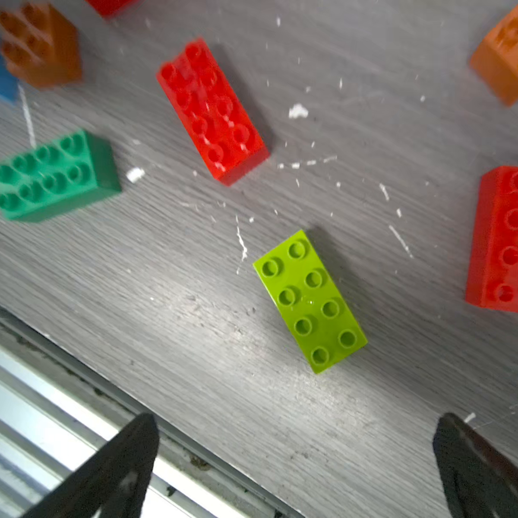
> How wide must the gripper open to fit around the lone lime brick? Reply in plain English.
Probably around 0.031 m.
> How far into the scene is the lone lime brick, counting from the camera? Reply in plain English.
Roughly 0.147 m from the viewpoint.
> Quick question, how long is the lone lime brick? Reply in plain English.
Estimated 0.063 m.
